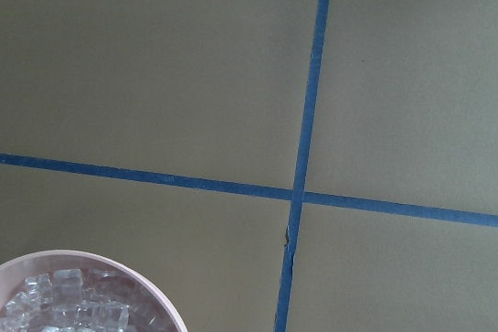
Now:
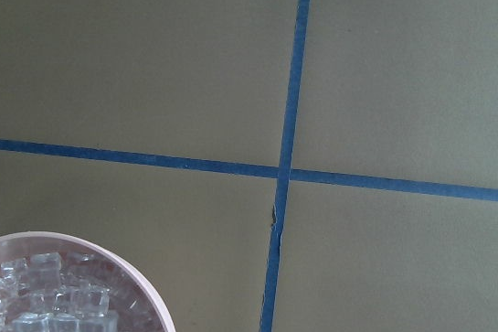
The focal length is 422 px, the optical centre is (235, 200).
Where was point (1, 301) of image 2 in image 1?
[24, 314]
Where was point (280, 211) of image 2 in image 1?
[293, 232]
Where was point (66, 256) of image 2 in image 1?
[87, 272]
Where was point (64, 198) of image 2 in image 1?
[84, 215]
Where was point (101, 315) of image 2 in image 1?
[121, 330]
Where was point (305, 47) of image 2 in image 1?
[320, 75]
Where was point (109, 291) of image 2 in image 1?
[128, 307]
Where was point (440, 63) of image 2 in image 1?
[450, 94]
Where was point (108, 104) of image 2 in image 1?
[129, 125]
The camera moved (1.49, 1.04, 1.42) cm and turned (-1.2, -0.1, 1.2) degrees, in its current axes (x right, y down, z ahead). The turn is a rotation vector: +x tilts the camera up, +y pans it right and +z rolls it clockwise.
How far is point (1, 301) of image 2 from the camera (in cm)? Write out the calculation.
Match in image 1: (24, 314)
Lens distortion: small
Corrected for the turn = (24, 314) rotated by (1.2, 0.1, -1.2) degrees = (28, 309)
Disparity in x = 28 - 1 = 27 px
Pixels from centre = 28 - 235 = -207 px
Depth = (focal length * move right - pixels from centre * move ahead) / disparity = (422 * 1.49 - (-207) * 1.42) / 27 = (628.78 - (-293.94)) / 27 = 922.72 / 27 = 34.2 cm
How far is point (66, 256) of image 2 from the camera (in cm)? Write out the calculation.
Match in image 1: (87, 272)
Lens distortion: small
Corrected for the turn = (87, 272) rotated by (1.2, 0.1, -1.2) degrees = (90, 266)
Disparity in x = 90 - 66 = 24 px
Pixels from centre = 90 - 235 = -145 px
Depth = (focal length * move right - pixels from centre * move ahead) / disparity = (422 * 1.49 - (-145) * 1.42) / 24 = (628.78 - (-205.9)) / 24 = 834.68 / 24 = 34.8 cm
